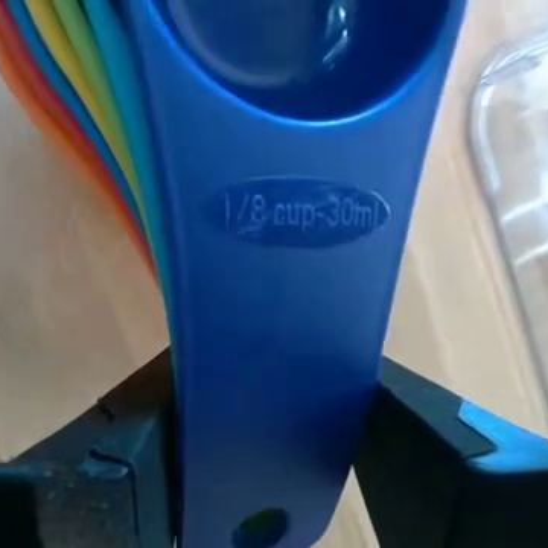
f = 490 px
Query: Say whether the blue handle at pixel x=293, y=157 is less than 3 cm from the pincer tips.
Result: no
